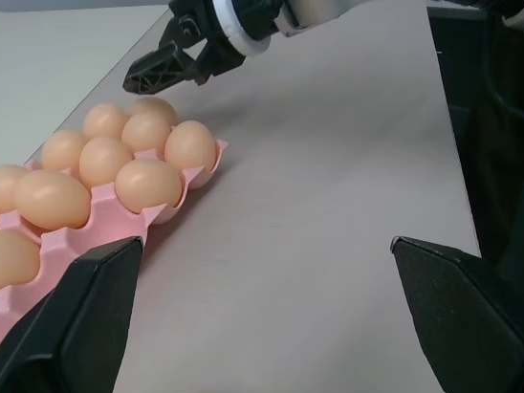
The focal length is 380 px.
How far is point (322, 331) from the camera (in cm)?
20.7
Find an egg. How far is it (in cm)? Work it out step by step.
Pixel: (52, 200)
Opposite edges: (14, 200), (90, 200)
Span in pixels = 90 - 14 = 76 px
True span ≈ 4.8 cm
Distance = focal length × true span / span in pixels = 380 × 4.8 / 76 = 24.0 cm
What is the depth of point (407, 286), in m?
0.10
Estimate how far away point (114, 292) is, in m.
0.08
